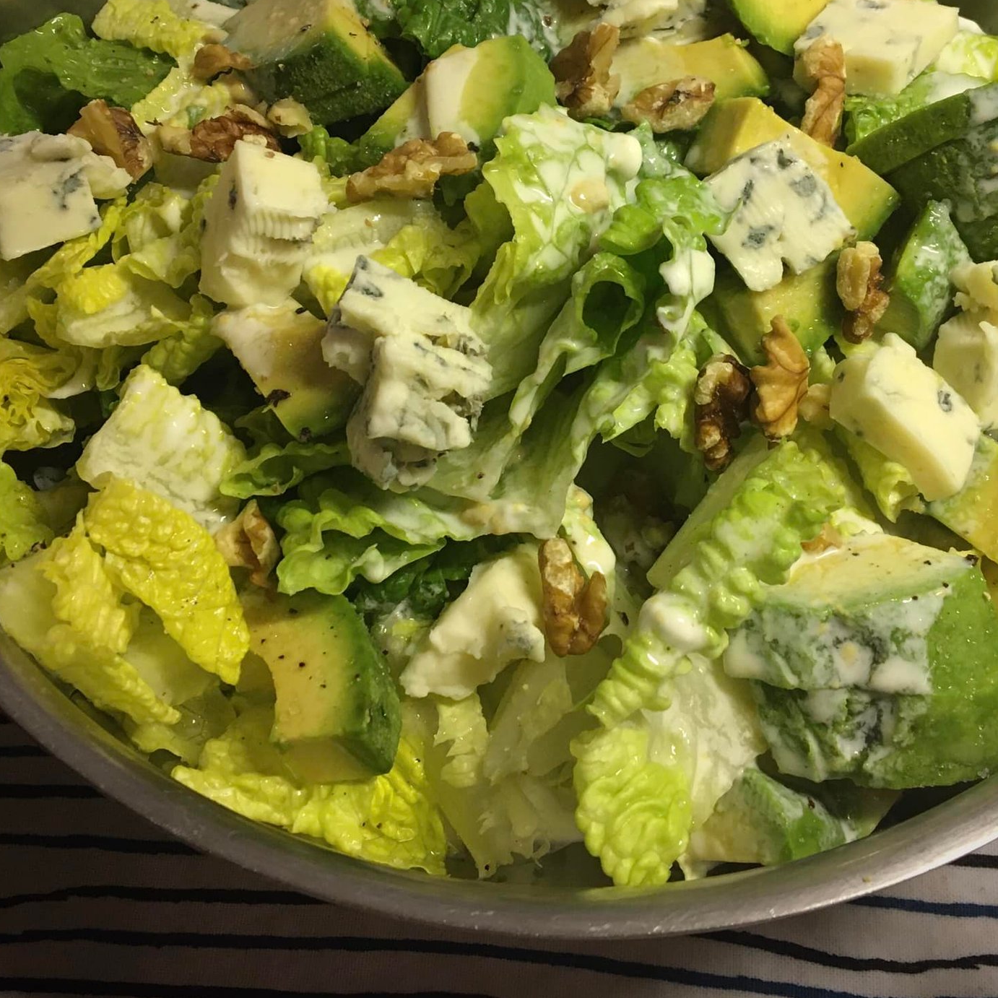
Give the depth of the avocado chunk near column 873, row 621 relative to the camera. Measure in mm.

The avocado chunk near column 873, row 621 sits about 322 mm away.

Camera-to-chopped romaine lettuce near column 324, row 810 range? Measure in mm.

328 mm, roughly.

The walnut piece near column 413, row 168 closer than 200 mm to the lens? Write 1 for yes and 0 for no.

0

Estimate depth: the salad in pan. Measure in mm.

The depth is 339 mm.

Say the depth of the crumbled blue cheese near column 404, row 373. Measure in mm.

Close to 321 mm.

